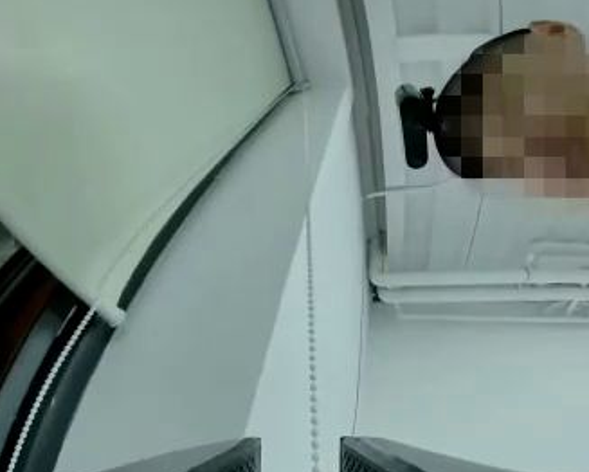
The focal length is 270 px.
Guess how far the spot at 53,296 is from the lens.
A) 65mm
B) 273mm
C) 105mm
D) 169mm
B

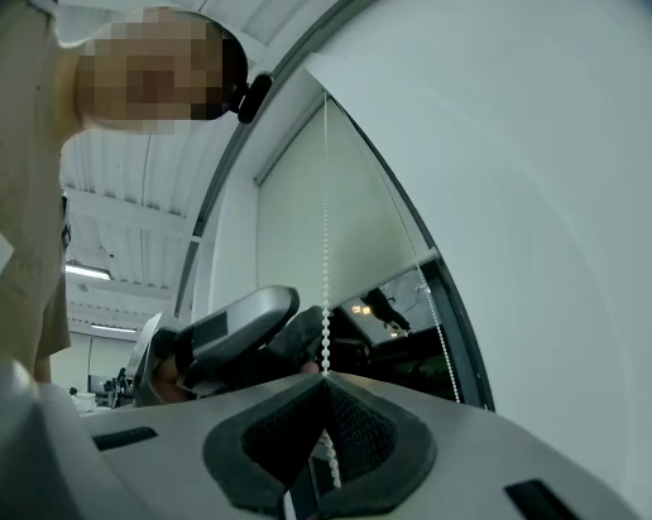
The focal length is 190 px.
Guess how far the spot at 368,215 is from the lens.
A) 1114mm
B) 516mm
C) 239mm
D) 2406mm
B

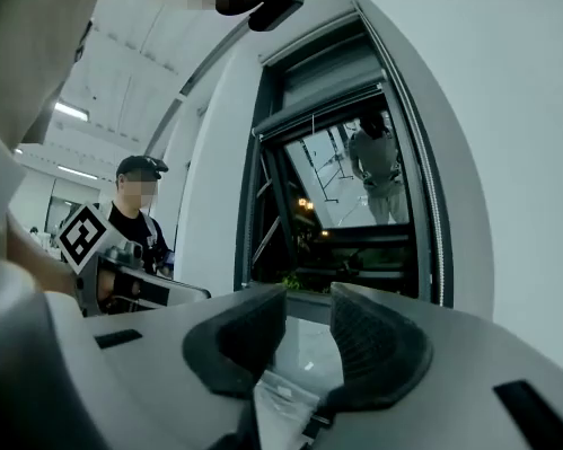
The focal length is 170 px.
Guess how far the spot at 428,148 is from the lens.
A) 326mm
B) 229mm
A

